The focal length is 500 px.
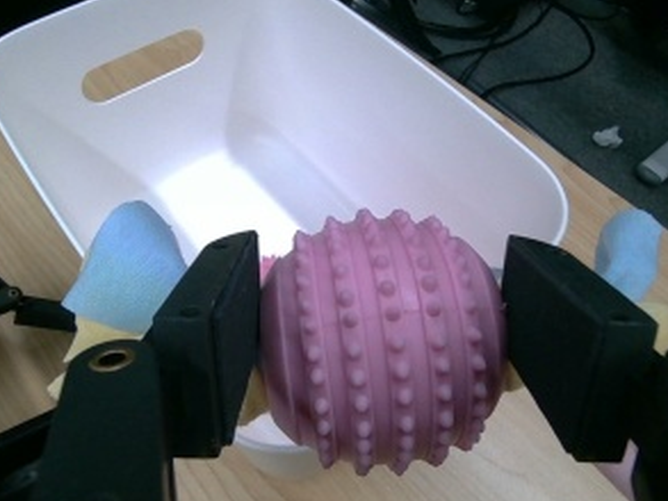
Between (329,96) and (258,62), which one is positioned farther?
(258,62)

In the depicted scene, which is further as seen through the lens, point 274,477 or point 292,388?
point 274,477

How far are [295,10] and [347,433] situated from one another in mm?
278

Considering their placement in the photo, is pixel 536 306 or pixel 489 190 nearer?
pixel 536 306

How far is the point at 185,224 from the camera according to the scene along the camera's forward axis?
1.207ft

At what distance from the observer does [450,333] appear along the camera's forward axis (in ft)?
0.291

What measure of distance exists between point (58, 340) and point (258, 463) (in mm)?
158

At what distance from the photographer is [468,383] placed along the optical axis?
0.089 metres

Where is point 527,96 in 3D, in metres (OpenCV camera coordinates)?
(0.551, -0.437, 1.399)

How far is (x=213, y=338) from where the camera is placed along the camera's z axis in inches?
2.78

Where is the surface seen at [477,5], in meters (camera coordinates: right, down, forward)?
(0.461, -0.786, 1.582)

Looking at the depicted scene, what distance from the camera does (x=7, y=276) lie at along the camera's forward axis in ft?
1.122

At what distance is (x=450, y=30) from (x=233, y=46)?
1.351m

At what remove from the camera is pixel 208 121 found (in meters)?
0.381

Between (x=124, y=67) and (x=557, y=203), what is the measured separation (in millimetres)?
400

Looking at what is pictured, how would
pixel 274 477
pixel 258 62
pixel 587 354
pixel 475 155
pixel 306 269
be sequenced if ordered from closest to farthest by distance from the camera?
1. pixel 587 354
2. pixel 306 269
3. pixel 475 155
4. pixel 274 477
5. pixel 258 62

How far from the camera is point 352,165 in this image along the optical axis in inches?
13.72

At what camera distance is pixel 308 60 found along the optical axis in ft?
1.044

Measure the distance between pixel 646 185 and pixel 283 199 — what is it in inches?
47.88

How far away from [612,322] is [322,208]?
0.312 meters

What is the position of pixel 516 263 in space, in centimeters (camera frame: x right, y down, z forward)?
(3.4, 0.2, 9.2)

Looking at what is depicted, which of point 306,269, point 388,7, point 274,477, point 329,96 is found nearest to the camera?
point 306,269

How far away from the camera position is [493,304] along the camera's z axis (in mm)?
94
